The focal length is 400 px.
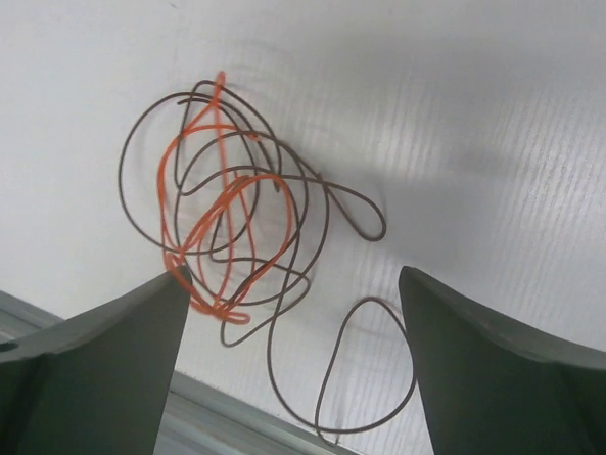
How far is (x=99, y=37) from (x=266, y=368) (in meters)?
0.224

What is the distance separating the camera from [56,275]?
0.957ft

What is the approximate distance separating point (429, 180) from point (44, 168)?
0.256 meters

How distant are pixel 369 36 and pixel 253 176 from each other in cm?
9.0

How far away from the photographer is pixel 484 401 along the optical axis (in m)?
0.084

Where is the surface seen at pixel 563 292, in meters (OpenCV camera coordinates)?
(0.115, 0.029, 0.176)

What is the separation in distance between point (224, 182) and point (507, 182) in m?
0.143

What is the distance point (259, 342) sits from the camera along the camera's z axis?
0.785ft

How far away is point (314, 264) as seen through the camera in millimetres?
216

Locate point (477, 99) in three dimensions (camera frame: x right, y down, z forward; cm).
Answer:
(7.6, -5.5, 17.4)

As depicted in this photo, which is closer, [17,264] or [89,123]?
[89,123]

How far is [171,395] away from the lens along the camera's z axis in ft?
0.914

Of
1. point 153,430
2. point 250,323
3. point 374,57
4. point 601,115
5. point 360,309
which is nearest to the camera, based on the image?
point 153,430

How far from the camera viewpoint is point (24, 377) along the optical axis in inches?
2.36

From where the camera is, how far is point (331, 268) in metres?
0.213

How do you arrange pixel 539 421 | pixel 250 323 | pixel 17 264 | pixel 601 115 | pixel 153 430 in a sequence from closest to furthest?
pixel 539 421 → pixel 153 430 → pixel 601 115 → pixel 250 323 → pixel 17 264

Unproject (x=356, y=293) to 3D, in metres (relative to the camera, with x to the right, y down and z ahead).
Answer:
(0.028, 0.035, 0.211)

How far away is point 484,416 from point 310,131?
152 mm

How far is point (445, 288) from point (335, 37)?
0.132m

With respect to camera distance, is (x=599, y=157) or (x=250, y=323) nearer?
(x=599, y=157)

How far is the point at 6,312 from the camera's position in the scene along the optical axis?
32.2 centimetres

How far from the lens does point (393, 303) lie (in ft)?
0.672

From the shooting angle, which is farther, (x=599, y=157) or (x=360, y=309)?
(x=360, y=309)
